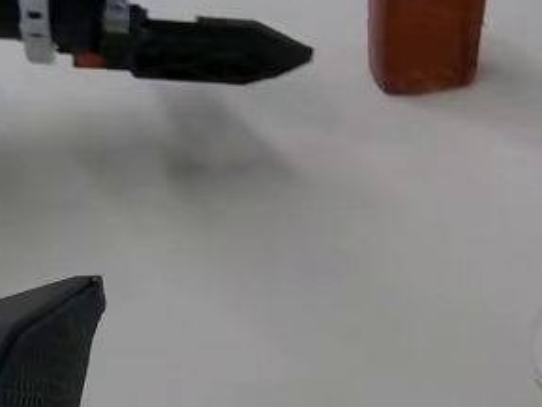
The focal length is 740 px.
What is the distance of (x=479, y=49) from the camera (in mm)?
392

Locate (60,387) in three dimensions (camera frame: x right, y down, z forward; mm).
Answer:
(-24, 21, 83)

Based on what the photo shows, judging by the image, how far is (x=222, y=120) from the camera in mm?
380

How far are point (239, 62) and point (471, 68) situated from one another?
0.144 metres

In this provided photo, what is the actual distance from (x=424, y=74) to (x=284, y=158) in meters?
0.097

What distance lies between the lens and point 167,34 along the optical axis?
1.005ft

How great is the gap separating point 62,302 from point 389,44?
0.322 m

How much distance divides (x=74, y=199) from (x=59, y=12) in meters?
0.083

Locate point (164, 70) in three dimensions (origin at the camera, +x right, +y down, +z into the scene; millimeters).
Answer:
(-45, -55, 313)

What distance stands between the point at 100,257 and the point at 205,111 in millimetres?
119

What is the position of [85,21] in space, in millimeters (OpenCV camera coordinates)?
(-76, -74, 305)

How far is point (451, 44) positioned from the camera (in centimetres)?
38.5

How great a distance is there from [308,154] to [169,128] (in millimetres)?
76

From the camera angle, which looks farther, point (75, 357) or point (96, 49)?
point (96, 49)

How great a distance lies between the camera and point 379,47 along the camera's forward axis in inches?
15.19

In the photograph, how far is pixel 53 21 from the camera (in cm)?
30.4

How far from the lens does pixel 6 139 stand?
0.383 metres

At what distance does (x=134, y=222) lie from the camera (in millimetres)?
317

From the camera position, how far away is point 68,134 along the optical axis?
381 mm

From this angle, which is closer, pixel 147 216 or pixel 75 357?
pixel 75 357

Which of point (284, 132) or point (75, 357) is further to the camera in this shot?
point (284, 132)
